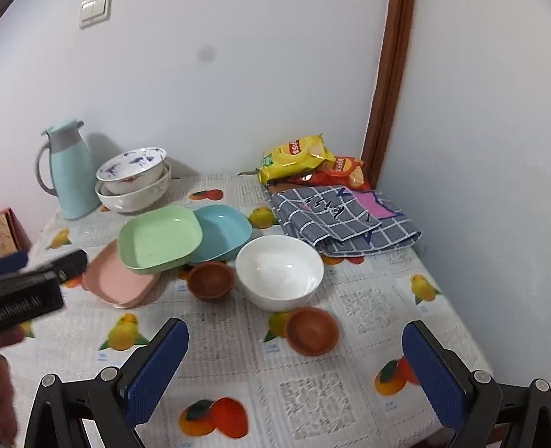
1. What's the distance from my viewpoint to the point at 392,140? Round it.
It's 67 cm away.
2. Relative to the camera, is the point at 107,298 nearer than the point at 191,153?
yes
3. The point at 277,116 and the point at 99,225: which one is nearer to the camera?
the point at 99,225
4. Looking at this photo, what's the depth of the point at 225,333? Round it.
The depth is 31 cm.
